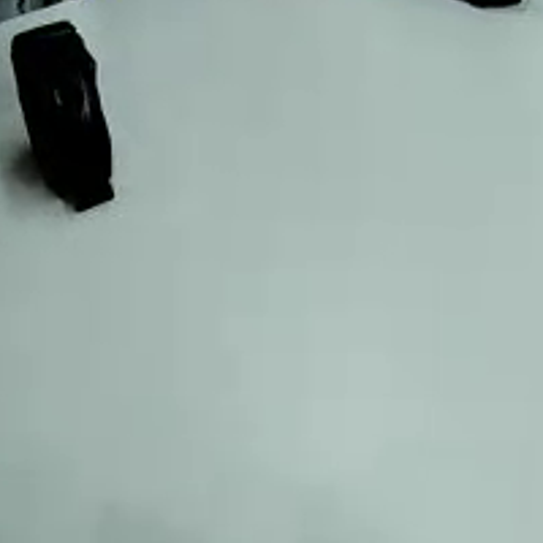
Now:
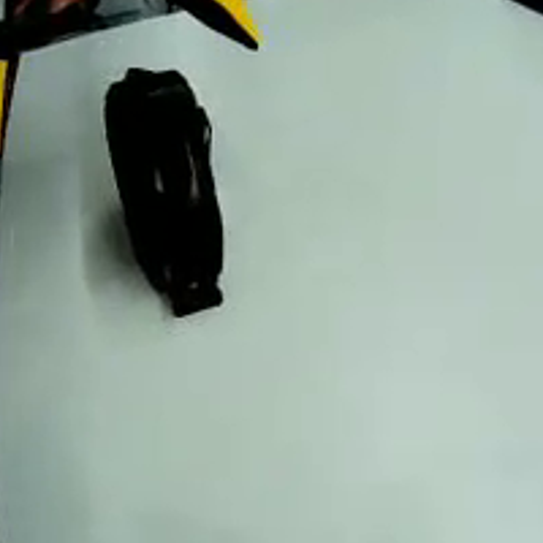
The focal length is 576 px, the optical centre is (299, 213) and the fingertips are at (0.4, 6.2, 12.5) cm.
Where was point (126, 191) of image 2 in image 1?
[30, 117]
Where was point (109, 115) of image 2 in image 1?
[14, 58]
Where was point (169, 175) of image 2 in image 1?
[66, 94]
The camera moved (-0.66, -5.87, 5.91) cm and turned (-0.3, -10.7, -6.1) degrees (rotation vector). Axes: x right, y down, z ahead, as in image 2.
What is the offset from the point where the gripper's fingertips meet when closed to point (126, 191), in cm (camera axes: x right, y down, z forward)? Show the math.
In image 1: (30, 117)
Lens distortion: too large to triangulate
Depth by eye ≈ 25.0 cm
Right of the camera ≈ -7.8 cm
Down from the camera ≈ -1.0 cm
Offset = (right, down, depth) − fingertips = (-7.8, -1.0, 25.0) − (0.4, 6.2, 12.5) = (-8.2, -7.2, 12.5) cm
Would closing now pinch that exact spot? no
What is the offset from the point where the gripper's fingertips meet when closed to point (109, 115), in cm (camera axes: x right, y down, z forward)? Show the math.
In image 1: (14, 58)
Lens distortion: too large to triangulate
Depth by eye ≈ 25.9 cm
Right of the camera ≈ -9.0 cm
Down from the camera ≈ -4.7 cm
Offset = (right, down, depth) − fingertips = (-9.0, -4.7, 25.9) − (0.4, 6.2, 12.5) = (-9.4, -10.9, 13.4) cm
Would closing now pinch that exact spot? no
